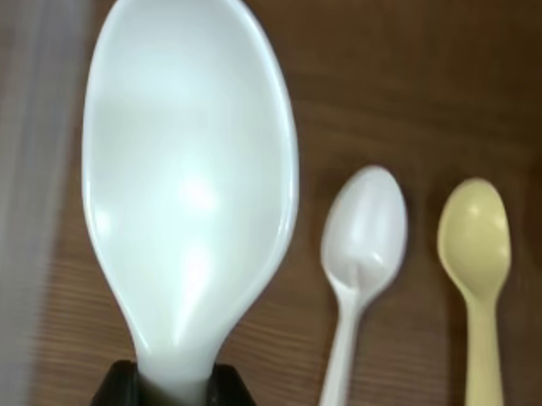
Seen from the camera, pixel (19, 163) lies at a depth of 25.9 cm.
From where the picture was taken, pixel (388, 90) is about 29.2 cm away.
Behind pixel (170, 366), at a greater camera distance, sits pixel (479, 376), by 18.0 cm.
In camera coordinates, pixel (316, 102) has a depth of 28.6 cm.
A straight line from pixel (303, 376) to pixel (479, 376) would be 7.9 cm long.
The camera sees pixel (468, 327) at a depth of 28.3 cm.
